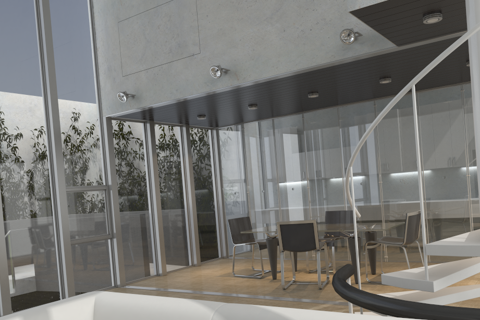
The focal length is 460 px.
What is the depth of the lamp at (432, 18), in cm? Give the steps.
Edge pixels: (422, 20), (442, 16)
Real span ≈ 16.8 cm
Span in the image = √((442 - 422)² + (20 - 16)²) = 20 px
Depth = focal length · real span / span in the image = 460 · 16.8 / 20 = 386.4 cm
